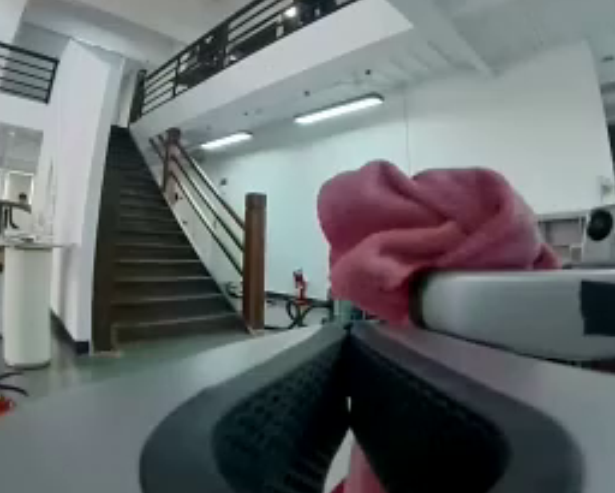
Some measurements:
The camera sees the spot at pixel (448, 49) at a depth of 2.72 m.
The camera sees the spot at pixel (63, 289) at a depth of 2.63 m.
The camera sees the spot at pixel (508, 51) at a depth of 2.63 m.
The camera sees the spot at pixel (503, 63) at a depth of 2.77 m.
